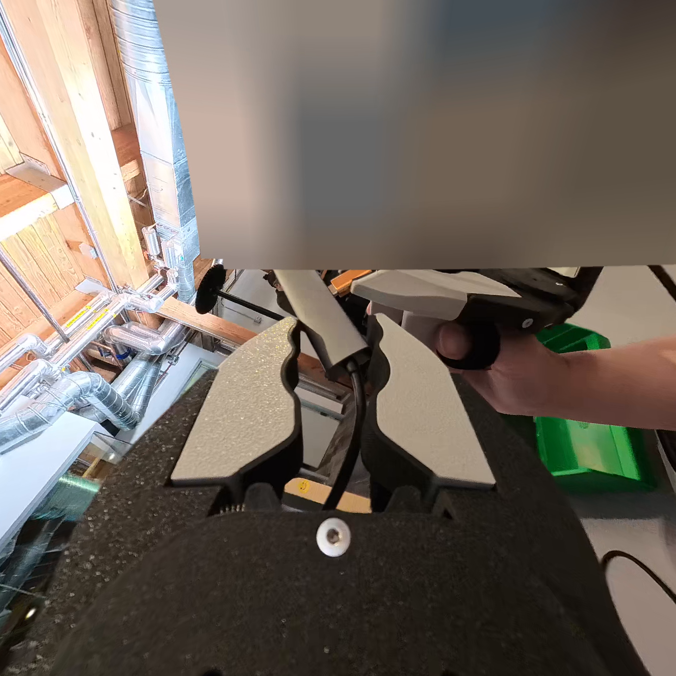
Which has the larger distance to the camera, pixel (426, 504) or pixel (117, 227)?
pixel (117, 227)
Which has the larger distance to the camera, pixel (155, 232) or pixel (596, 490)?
pixel (155, 232)
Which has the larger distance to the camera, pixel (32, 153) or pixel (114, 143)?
pixel (114, 143)
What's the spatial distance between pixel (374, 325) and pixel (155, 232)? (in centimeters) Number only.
329
